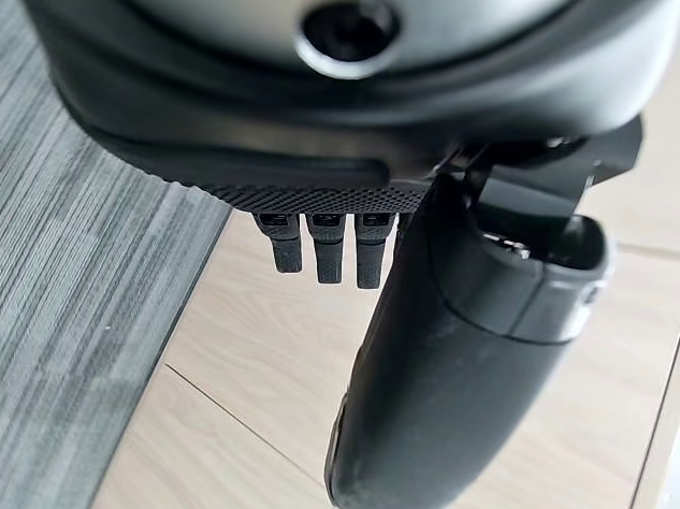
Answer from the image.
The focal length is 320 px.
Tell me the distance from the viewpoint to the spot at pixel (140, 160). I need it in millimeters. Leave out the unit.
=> 62
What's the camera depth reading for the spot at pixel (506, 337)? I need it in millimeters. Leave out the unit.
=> 46
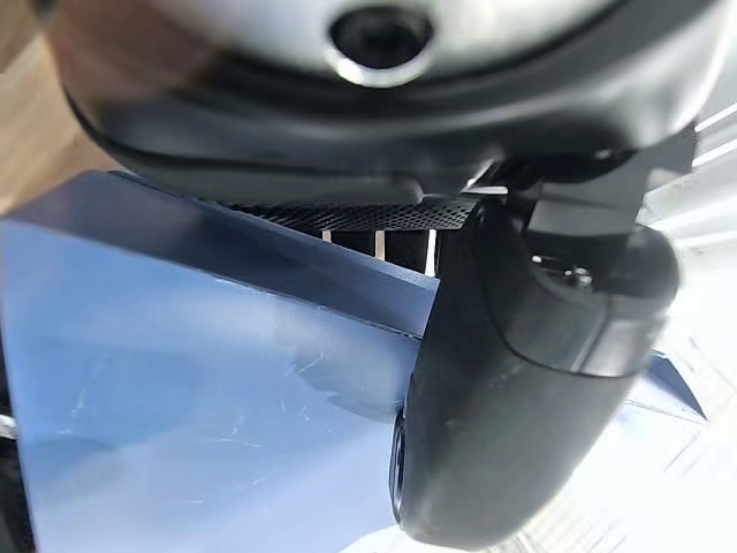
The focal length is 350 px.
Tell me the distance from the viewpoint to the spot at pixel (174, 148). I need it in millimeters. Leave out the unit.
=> 55
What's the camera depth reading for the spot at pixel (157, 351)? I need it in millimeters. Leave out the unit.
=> 95
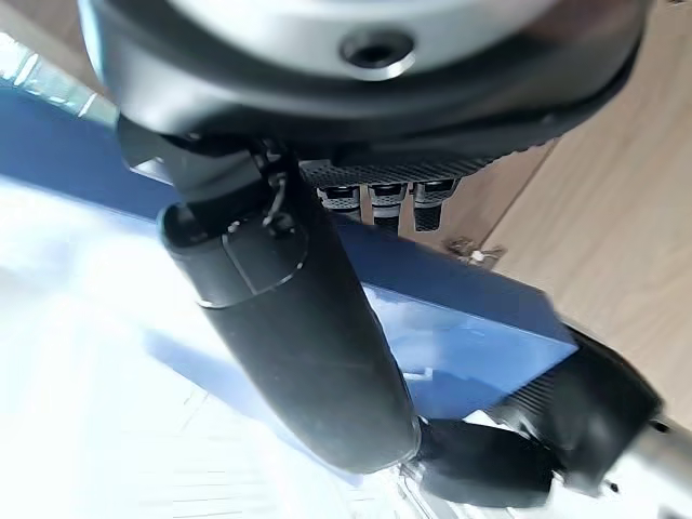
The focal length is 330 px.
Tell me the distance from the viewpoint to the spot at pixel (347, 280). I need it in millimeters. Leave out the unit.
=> 67
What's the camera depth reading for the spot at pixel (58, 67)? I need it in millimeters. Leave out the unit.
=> 201
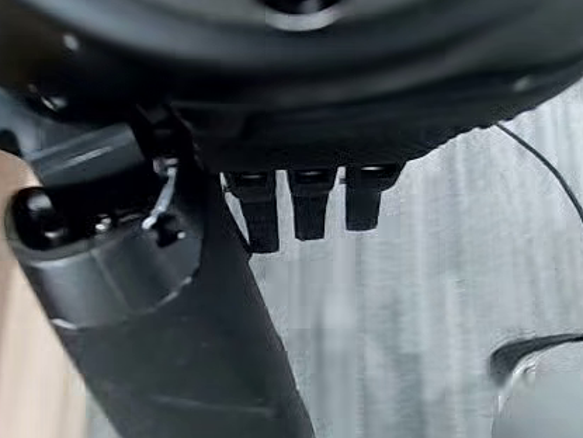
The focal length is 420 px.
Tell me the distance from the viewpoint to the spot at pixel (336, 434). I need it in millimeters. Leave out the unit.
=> 537
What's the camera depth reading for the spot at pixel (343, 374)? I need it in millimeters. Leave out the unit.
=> 563
